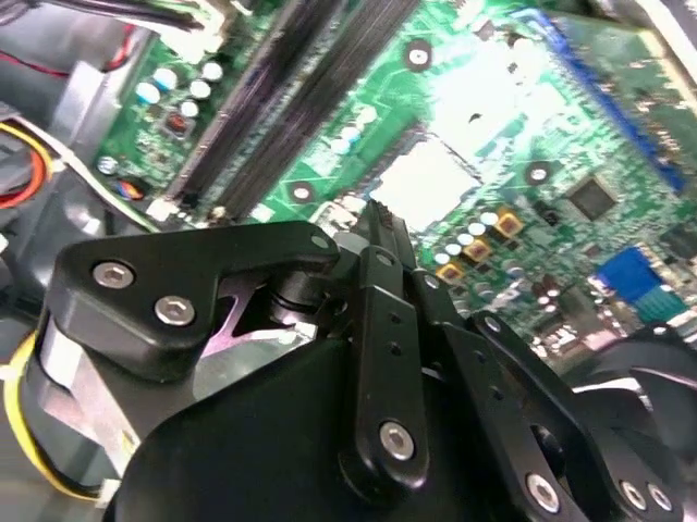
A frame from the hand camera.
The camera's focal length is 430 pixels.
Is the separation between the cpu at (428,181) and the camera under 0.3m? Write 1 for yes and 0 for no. 1
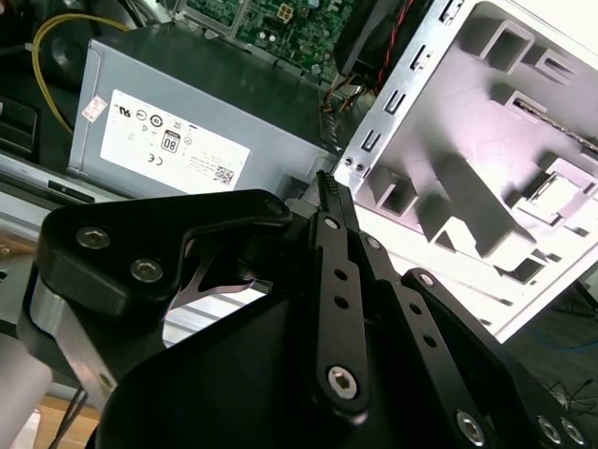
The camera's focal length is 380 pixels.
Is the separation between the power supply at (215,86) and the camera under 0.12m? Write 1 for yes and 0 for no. 0
